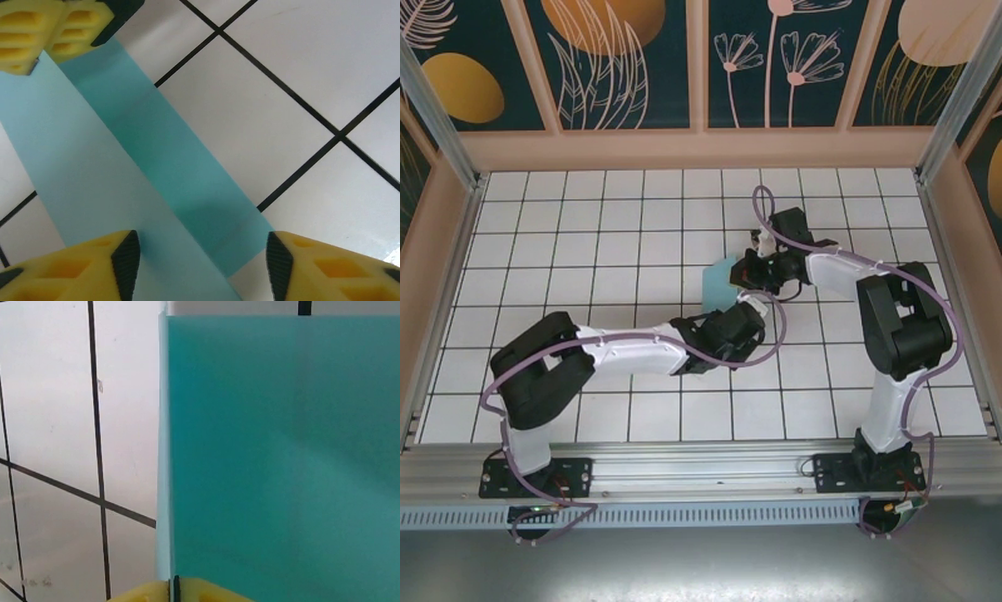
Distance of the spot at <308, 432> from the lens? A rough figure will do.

12cm

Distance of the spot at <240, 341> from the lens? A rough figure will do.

13cm

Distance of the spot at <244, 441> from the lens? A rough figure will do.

14cm

